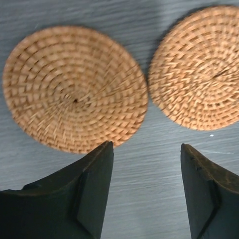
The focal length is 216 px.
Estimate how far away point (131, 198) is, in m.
0.245
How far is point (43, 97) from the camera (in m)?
0.162
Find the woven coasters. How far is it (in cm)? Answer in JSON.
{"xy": [74, 89], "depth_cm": 16.1}
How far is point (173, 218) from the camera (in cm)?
27.6
